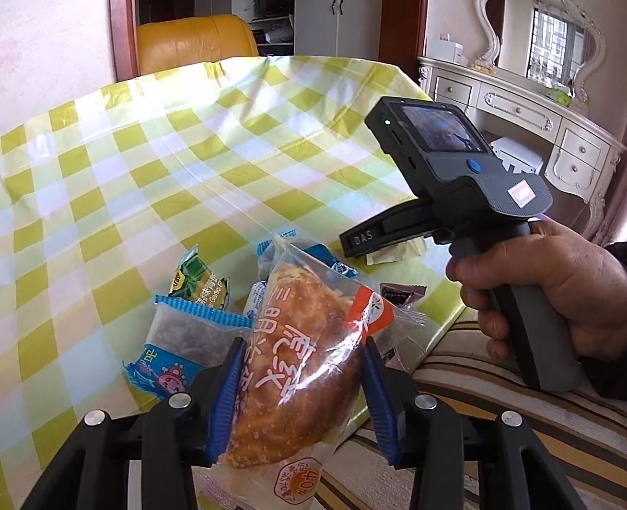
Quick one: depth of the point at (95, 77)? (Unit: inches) 18.7 in
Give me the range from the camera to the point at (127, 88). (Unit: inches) 16.6 in
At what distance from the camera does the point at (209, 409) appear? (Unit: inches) 2.8 in
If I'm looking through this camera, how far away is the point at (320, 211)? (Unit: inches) 13.9 in
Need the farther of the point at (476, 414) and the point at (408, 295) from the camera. the point at (408, 295)
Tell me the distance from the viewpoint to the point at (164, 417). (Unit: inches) 2.5 in
